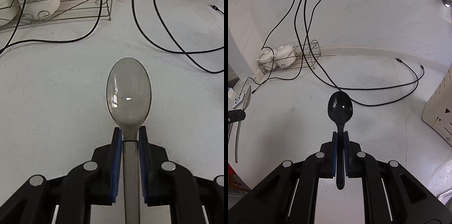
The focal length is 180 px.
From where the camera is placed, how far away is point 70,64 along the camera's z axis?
290 millimetres

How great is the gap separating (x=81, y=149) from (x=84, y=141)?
12mm

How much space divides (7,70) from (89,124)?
0.186 m

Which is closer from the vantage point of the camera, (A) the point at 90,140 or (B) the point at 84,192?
(B) the point at 84,192

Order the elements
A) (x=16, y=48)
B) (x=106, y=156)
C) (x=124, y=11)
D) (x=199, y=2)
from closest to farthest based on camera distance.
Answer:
1. (x=106, y=156)
2. (x=16, y=48)
3. (x=124, y=11)
4. (x=199, y=2)

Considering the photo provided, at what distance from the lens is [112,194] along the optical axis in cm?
7.1

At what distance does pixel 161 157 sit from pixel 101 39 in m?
0.281

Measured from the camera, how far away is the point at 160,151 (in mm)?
95

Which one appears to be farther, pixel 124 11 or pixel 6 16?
pixel 124 11

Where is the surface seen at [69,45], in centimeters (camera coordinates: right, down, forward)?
(-8.2, -12.2, 30.4)

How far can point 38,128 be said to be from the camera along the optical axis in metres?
0.248

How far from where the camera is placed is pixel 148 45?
0.315m

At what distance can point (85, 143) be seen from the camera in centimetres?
24.6

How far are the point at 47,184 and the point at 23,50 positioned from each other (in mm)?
304

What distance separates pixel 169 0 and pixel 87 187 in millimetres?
475

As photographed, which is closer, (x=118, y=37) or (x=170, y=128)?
(x=170, y=128)

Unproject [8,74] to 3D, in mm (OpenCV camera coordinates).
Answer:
(-191, -62, 275)

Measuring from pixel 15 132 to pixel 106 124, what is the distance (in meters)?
0.146

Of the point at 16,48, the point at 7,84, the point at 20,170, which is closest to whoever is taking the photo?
the point at 20,170

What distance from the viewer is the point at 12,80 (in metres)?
0.272

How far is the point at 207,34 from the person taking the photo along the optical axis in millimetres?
343

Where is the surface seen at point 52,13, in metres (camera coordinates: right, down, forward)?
(-0.127, -0.194, 0.300)

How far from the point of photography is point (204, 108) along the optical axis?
275mm
